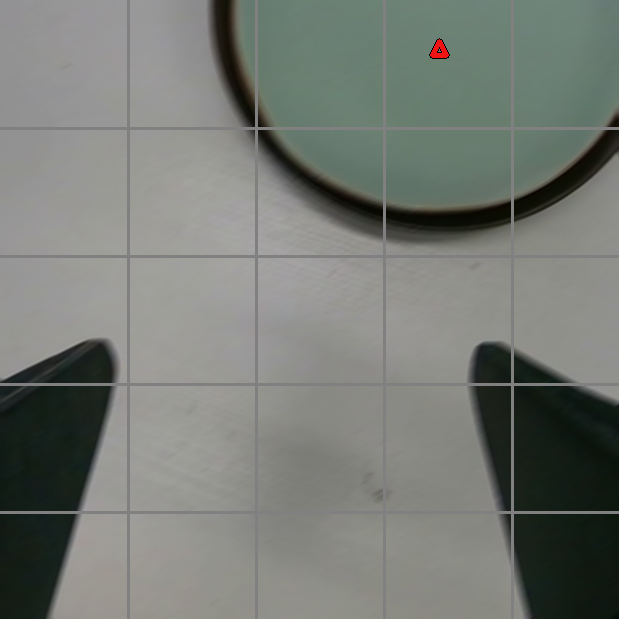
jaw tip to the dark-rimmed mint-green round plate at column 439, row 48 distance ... 216mm
